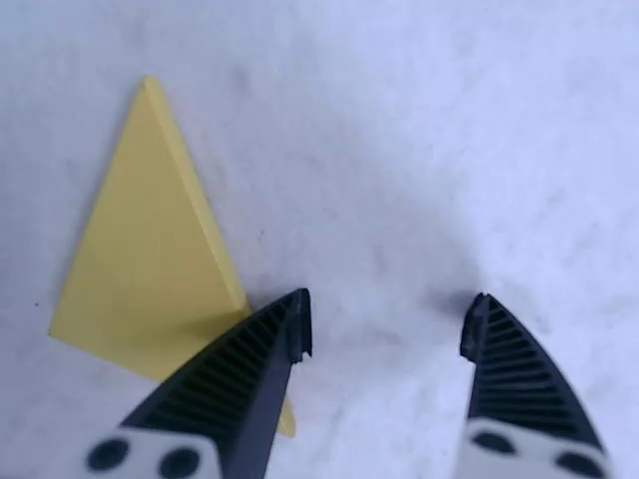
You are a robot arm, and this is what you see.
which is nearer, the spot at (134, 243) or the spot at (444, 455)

spot at (134, 243)

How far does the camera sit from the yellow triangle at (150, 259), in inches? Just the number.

4.5

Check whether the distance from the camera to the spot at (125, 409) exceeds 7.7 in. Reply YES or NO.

NO.

